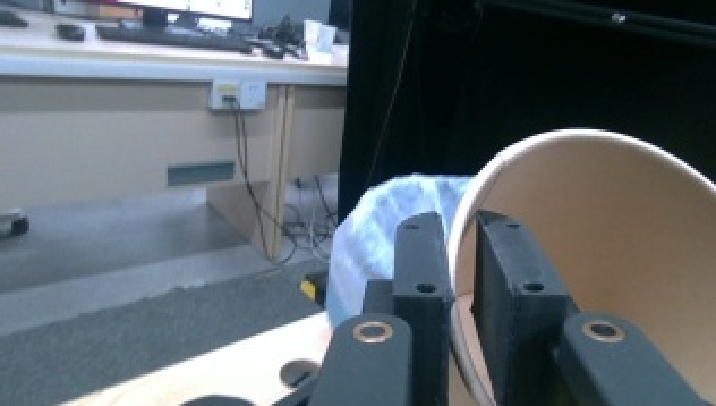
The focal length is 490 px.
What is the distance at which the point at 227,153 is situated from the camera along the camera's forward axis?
1.630 m

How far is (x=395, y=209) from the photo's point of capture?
0.355 meters

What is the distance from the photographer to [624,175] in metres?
0.151

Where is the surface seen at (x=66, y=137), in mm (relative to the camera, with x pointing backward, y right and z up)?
(-1353, -746, 167)

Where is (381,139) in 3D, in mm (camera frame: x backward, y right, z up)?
(-1522, 77, 193)

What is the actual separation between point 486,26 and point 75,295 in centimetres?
144.6

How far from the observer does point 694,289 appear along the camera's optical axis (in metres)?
0.145

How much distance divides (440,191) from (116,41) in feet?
4.554

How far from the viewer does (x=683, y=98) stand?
98.0 centimetres

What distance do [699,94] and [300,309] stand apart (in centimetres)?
125.9

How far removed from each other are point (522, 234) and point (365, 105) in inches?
57.13

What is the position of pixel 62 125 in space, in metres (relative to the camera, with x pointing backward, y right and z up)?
(-1.335, -0.746, 0.194)

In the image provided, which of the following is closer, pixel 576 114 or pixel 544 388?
pixel 544 388

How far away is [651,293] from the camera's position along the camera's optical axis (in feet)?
0.513

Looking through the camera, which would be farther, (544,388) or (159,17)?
(159,17)

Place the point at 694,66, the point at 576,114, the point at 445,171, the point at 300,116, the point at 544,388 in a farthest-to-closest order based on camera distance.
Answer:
the point at 300,116 → the point at 445,171 → the point at 576,114 → the point at 694,66 → the point at 544,388

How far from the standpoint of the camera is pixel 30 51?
123.3 centimetres

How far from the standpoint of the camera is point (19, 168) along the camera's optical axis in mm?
1322

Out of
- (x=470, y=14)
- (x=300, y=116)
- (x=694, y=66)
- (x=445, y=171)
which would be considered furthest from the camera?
(x=300, y=116)

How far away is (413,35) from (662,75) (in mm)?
674

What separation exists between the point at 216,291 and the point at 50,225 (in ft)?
2.355

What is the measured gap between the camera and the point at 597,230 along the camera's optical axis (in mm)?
163

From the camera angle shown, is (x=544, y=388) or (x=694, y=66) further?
(x=694, y=66)
